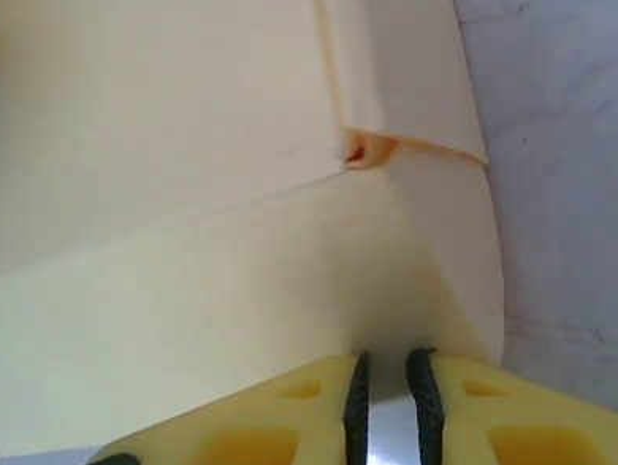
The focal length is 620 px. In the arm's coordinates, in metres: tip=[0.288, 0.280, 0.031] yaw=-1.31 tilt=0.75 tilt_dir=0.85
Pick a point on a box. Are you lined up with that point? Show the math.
Box: at (168, 8)
Going straight down, the gripper lands at: (392, 388)
Offset right in the image ≈ -0.024 m
Offset up in the image ≈ 0.056 m
Image right, in the arm's axes = (cos(yaw), sin(yaw)) = (cos(-1.31), sin(-1.31)) = (0.258, -0.966)
Image up, in the arm's axes = (-sin(yaw), cos(yaw)) = (0.966, 0.258)
Move = offset right × image right + offset up × image up = -0.024 × (0.258, -0.966) + 0.056 × (0.966, 0.258) = (0.048, 0.038) m
New position = tip + move = (0.288, 0.280) + (0.048, 0.038) = (0.336, 0.318) m
Length of the move = √(0.048² + 0.038²) = 0.061 m
Lined up (within 0.02 m)? 0.061 ≥ 0.02, so no
